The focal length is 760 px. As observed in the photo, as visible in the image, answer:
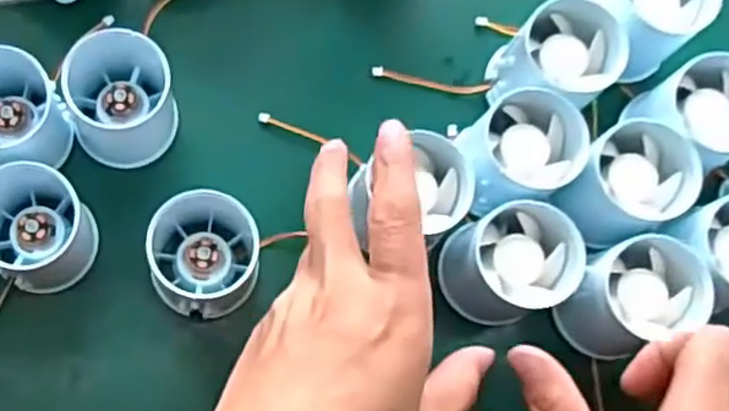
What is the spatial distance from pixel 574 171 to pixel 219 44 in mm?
196

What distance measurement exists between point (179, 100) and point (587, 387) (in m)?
0.262

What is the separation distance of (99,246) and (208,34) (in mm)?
133

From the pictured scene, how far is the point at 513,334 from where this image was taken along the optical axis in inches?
16.51

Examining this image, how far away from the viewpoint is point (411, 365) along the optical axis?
0.295 m

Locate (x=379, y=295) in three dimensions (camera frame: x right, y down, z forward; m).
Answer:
(0.005, 0.036, 0.303)

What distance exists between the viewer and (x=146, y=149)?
0.399 meters

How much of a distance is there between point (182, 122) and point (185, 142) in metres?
0.011

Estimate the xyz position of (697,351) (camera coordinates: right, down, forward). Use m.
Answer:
(0.135, 0.062, 0.341)

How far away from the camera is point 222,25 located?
42.8 cm

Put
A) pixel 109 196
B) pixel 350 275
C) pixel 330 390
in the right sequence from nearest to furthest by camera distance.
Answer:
pixel 330 390, pixel 350 275, pixel 109 196

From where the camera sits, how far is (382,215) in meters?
0.316

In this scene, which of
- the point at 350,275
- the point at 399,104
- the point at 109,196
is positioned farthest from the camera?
the point at 399,104

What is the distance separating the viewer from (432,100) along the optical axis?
44.6cm

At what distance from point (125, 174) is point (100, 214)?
2.6 cm

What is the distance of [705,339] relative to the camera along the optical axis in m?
0.342

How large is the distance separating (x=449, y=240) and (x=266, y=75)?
134 millimetres

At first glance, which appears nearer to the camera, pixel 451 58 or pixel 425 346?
pixel 425 346

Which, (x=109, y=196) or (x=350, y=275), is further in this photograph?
(x=109, y=196)

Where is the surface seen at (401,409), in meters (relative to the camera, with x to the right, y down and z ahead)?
(0.013, 0.078, 0.292)

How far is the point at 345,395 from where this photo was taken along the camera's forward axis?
28.2 centimetres

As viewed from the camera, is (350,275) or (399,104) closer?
(350,275)

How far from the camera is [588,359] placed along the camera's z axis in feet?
1.360
